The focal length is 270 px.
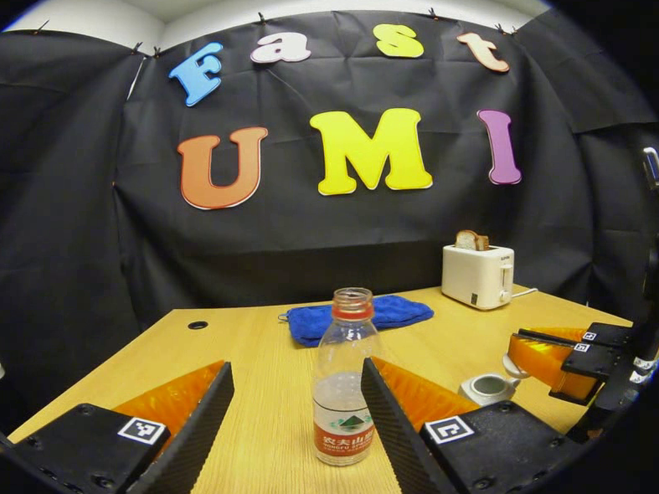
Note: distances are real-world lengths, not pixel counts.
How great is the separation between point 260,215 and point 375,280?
381mm

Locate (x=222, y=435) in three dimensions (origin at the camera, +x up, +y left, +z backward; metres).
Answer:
(-0.249, 0.117, -0.214)

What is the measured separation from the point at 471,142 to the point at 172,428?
36.40 inches

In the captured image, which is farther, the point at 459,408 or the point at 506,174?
the point at 506,174

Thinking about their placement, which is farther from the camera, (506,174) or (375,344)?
(506,174)

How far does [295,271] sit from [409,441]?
0.66 m

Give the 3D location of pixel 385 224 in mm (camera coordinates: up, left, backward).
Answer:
(70, -156, -721)

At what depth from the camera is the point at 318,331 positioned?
475mm

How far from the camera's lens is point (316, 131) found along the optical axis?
703mm

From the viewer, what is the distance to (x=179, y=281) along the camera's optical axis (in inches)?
27.92

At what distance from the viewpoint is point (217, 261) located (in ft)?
2.30

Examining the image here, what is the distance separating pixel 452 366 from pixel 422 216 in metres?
0.49

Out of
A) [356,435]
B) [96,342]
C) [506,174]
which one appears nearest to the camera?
[356,435]

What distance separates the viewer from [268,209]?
2.302 ft

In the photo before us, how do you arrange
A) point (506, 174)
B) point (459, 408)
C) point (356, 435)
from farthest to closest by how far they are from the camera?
point (506, 174) > point (356, 435) > point (459, 408)

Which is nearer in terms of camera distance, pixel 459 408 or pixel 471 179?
pixel 459 408

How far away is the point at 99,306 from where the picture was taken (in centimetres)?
53.4

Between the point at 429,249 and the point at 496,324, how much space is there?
0.34 m

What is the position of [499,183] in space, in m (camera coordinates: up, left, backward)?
(0.228, -0.546, -0.699)

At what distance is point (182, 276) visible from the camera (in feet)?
2.31

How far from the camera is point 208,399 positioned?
0.290ft

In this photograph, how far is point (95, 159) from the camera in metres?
0.55

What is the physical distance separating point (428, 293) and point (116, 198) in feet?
3.36
